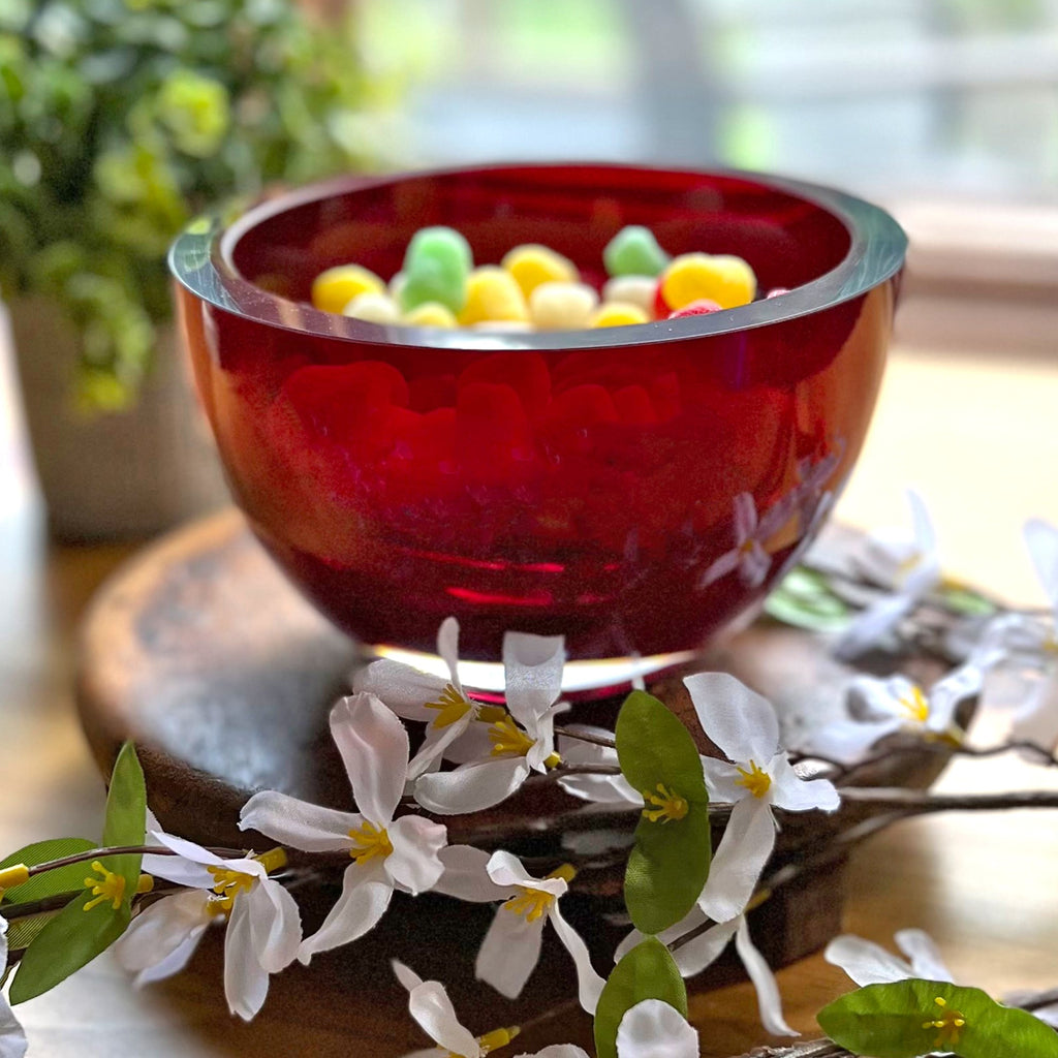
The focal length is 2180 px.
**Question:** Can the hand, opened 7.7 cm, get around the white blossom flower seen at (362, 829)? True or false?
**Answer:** True

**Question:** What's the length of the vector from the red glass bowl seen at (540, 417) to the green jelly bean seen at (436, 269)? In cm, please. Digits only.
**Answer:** 9.5

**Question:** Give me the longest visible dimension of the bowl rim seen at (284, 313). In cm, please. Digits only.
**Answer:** 13.8

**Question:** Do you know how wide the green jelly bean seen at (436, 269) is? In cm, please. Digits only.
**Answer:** 1.4

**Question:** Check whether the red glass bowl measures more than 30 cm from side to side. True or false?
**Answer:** False

